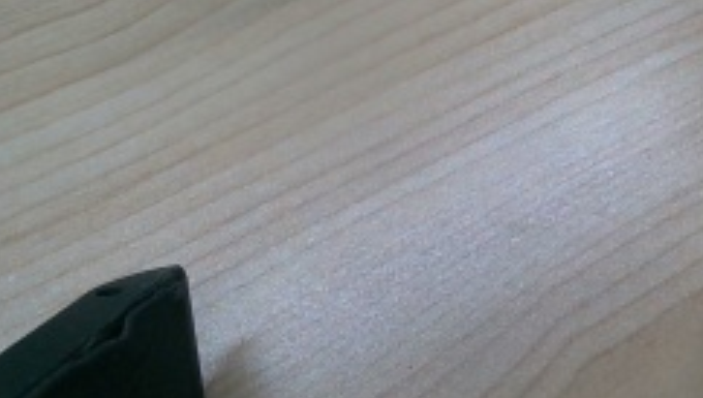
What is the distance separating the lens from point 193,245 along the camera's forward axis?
0.112 m

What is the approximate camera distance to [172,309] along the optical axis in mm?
78

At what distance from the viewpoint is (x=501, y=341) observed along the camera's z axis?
9.6 centimetres

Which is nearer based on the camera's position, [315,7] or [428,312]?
[428,312]

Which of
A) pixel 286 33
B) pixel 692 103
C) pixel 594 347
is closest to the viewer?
pixel 594 347

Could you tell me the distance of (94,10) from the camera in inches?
5.70

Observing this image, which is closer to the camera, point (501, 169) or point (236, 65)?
point (501, 169)

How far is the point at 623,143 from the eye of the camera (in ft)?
0.367

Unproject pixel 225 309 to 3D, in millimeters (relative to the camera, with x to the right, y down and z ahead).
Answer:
(-20, 18, 105)

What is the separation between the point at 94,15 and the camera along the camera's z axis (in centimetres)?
14.4

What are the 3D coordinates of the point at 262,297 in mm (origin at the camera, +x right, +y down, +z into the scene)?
(-14, 16, 105)

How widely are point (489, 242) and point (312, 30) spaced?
6.0cm

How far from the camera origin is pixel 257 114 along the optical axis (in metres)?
0.125

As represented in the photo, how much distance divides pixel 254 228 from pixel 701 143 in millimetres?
82

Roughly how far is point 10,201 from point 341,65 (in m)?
0.065

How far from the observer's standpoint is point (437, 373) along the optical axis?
0.309ft

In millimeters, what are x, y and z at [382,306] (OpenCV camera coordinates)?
(5, 17, 101)

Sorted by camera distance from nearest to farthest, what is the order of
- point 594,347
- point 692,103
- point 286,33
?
1. point 594,347
2. point 692,103
3. point 286,33

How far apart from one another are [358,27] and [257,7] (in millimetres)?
22

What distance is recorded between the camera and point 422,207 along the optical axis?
110mm

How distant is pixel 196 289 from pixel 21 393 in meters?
0.051

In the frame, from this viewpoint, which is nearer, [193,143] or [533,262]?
[533,262]

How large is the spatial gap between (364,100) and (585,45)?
46 millimetres
